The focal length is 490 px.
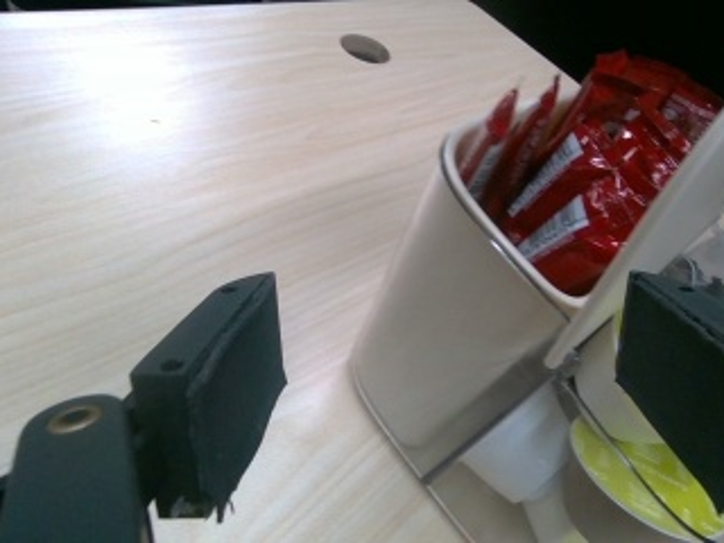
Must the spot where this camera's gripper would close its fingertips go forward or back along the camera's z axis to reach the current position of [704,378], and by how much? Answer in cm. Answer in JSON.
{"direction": "back", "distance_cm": 4.3}

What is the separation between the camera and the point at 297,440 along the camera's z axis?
225 millimetres

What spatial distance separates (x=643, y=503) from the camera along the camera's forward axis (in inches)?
5.54

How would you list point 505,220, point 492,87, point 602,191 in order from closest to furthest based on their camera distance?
point 602,191 → point 505,220 → point 492,87

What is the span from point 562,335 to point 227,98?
313 mm

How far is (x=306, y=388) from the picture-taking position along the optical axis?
0.24 m

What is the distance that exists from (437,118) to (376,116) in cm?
6.1

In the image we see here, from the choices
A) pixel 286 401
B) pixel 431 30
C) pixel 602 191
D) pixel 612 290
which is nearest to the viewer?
pixel 612 290

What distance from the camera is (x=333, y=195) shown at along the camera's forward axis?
0.33 metres

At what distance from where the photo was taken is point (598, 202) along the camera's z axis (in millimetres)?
139

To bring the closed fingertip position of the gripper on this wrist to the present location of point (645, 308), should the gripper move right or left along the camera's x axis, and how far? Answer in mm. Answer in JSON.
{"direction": "right", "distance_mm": 31}

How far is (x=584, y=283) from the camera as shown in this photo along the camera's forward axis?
0.14 metres

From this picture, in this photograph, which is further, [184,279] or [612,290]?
[184,279]

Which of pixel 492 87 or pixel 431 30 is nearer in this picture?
pixel 492 87

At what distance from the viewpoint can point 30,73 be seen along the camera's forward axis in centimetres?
32.3

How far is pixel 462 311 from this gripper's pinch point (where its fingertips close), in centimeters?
4.9

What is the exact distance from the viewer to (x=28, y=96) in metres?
0.31

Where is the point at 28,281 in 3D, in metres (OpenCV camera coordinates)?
(-0.153, 0.005, 0.239)

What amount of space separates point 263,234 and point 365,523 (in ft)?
0.54

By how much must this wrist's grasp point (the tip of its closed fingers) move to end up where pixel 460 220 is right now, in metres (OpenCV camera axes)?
(0.010, -0.023, 0.032)

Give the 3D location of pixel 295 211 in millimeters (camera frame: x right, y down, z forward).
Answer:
(-41, -37, 312)

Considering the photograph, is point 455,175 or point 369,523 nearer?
point 455,175

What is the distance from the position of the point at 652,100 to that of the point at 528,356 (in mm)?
138

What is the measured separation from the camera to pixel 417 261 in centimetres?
17.3

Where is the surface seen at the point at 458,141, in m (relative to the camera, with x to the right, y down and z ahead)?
(0.032, -0.043, 0.160)

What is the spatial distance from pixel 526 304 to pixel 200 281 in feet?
0.59

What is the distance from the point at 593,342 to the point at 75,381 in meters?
0.21
